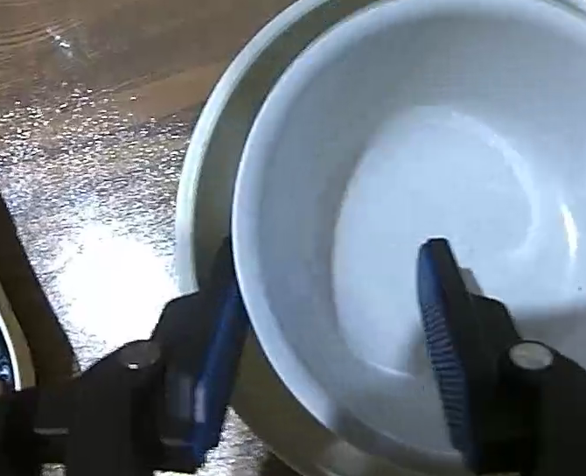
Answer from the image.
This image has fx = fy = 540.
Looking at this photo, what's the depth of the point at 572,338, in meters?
0.125 meters or so.
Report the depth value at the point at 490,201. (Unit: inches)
Approximately 5.3 inches.
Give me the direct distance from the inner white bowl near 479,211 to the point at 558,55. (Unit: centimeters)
Approximately 4.5 centimeters.
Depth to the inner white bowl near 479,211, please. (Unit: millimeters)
I'd say 135 millimeters.
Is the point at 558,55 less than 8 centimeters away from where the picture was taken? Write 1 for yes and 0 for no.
0
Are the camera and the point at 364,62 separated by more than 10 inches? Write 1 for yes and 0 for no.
0
